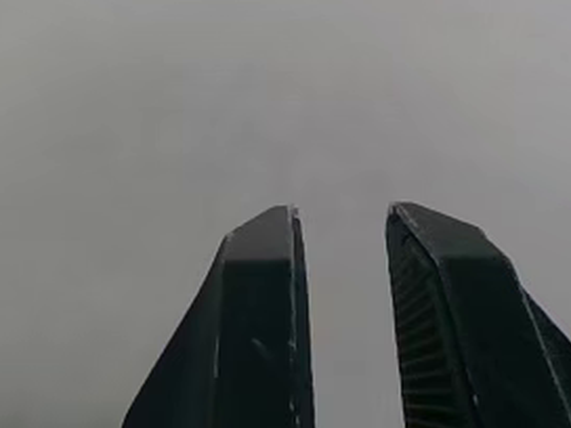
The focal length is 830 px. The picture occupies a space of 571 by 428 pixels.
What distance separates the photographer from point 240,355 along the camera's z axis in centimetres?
6.8

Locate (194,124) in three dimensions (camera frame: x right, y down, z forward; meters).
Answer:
(-0.019, -0.018, 0.169)

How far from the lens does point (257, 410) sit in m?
0.06

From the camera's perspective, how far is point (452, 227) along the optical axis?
0.09m

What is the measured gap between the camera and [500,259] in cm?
7.9

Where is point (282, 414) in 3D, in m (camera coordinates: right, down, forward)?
(0.000, 0.015, 0.063)

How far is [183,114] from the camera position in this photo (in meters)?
0.17

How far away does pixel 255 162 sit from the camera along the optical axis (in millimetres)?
164

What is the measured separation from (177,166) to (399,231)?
3.11 inches

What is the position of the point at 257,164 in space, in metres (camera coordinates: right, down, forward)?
(-0.006, -0.010, 0.164)

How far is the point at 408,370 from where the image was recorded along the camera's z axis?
3.48 inches

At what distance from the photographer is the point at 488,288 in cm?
7.5

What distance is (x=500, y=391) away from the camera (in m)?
0.07
